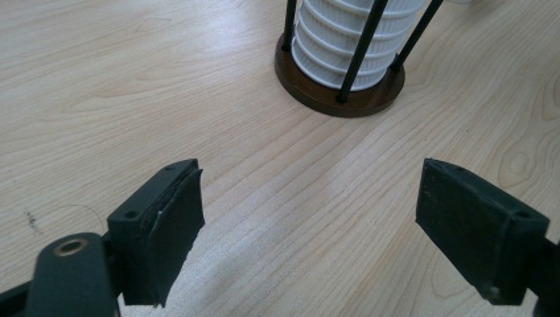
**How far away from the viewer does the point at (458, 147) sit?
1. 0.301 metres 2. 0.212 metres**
2

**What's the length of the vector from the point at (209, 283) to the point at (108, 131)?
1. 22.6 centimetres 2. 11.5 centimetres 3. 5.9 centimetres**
2

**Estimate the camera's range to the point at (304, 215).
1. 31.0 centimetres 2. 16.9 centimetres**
2

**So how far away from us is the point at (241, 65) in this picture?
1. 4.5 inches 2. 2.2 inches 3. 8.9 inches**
3

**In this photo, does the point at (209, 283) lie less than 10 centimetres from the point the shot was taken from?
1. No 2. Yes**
1

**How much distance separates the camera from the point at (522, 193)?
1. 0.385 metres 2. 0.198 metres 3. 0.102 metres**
2

